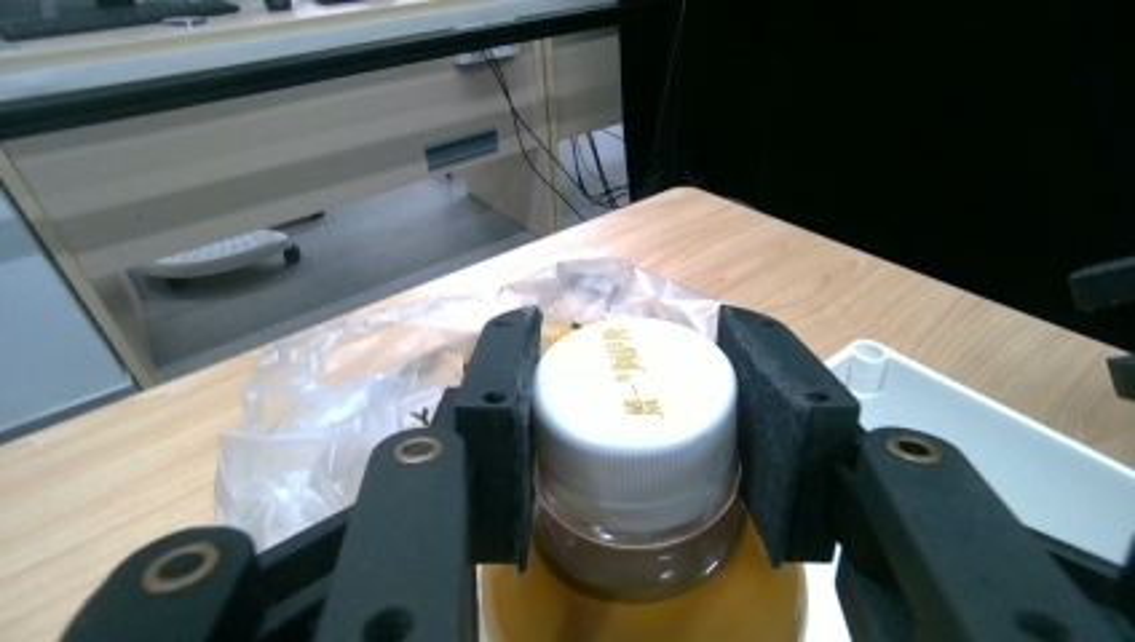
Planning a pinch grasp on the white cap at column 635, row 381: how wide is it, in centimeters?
2.8 cm.
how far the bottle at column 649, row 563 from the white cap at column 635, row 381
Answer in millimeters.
26 mm.
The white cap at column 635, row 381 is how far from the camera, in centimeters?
8.7 cm.
